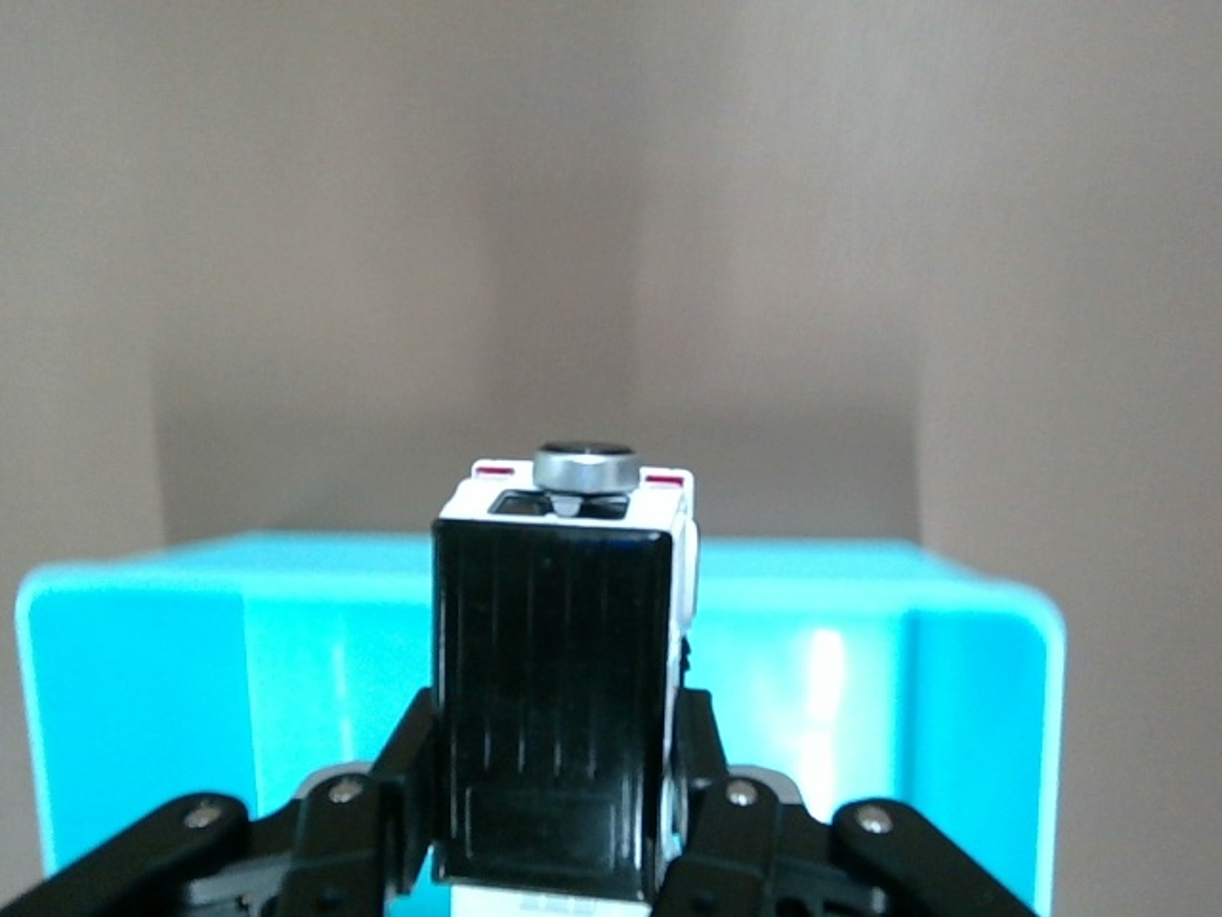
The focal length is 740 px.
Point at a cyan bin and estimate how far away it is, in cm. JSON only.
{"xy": [239, 663], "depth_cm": 32.7}
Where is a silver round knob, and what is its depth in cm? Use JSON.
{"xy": [592, 469], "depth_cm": 14.0}
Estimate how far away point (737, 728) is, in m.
0.314
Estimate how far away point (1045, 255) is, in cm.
27.9
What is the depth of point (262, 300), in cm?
31.6
